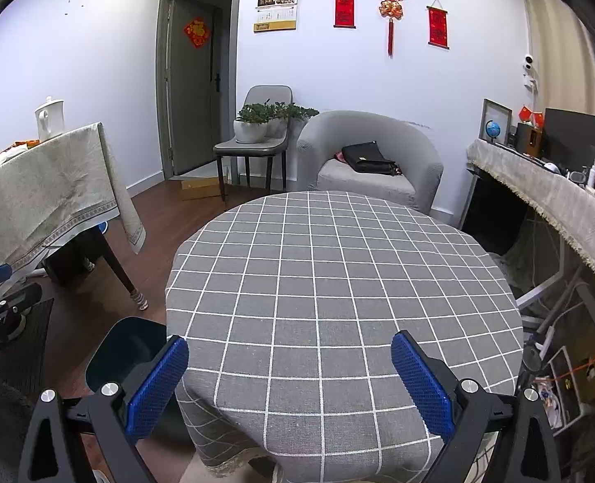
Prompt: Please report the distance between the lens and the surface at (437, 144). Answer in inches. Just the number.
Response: 56.8

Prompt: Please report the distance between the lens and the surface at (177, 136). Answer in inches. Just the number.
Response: 86.7

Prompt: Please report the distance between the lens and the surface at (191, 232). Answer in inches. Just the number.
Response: 54.4

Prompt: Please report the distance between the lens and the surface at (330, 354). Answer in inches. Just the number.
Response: 7.9

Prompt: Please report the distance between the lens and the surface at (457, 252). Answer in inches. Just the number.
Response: 14.1

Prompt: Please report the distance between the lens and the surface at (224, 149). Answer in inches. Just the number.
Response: 55.9

